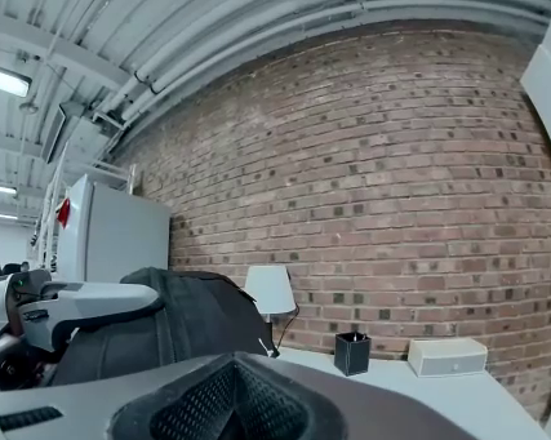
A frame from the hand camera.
* **camera range gap the spot at (382,363) over the spot at (67,320):** 49 cm
* **the spot at (328,205) distance to camera:** 85 cm
* **camera range to the spot at (334,244):** 80 cm
* **the spot at (226,216) observed depth:** 103 cm
* **front-most of the spot at (378,229), the spot at (208,121):** The spot at (378,229)
* **3D distance between the spot at (334,244) and the spot at (328,205):** 17 cm
* **real distance the spot at (67,320) to the spot at (378,229):** 88 cm
